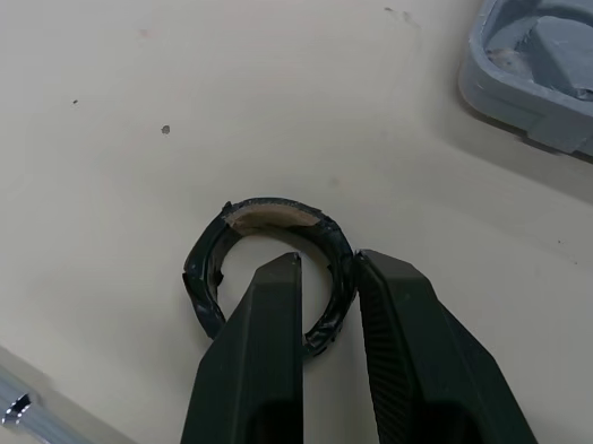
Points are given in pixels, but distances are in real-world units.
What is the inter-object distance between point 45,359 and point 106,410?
0.021m

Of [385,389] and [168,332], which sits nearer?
[385,389]

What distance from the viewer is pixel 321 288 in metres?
0.110

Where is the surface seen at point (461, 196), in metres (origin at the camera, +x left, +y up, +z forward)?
(-0.044, 0.007, 0.121)

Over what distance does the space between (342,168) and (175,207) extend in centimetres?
4.7

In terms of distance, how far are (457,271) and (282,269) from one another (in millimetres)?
50

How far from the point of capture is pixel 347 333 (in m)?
0.102

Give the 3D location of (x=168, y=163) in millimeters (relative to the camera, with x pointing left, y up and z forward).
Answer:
(37, 17, 127)

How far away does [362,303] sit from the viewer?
0.088 m

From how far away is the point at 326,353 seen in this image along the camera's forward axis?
0.328 ft

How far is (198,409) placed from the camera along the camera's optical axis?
60 millimetres

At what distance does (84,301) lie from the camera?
112mm

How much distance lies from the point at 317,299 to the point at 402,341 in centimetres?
4.4

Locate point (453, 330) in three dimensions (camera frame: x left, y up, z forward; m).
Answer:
(-0.024, -0.017, 0.068)

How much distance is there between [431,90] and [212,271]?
8.6 cm

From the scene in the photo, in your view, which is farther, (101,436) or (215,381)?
(101,436)

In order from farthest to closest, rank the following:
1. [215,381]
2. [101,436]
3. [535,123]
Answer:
[535,123], [101,436], [215,381]

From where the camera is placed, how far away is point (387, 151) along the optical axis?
12.7 cm

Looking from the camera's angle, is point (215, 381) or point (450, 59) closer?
point (215, 381)

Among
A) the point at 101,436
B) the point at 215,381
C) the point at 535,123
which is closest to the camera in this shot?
the point at 215,381

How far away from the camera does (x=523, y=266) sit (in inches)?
4.41

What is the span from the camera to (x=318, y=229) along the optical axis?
0.359ft
